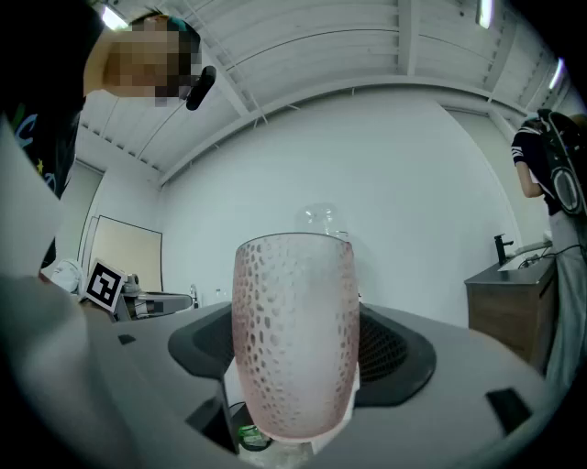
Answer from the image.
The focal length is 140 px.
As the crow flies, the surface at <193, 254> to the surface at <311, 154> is 1423 millimeters.
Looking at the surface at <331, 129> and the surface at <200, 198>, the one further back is the surface at <200, 198>.
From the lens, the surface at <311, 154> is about 1017 millimeters away.
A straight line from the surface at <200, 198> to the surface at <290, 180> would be 1072 millimeters long.
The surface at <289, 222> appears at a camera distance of 933 millimeters.
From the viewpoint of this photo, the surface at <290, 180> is 1015 millimeters away.
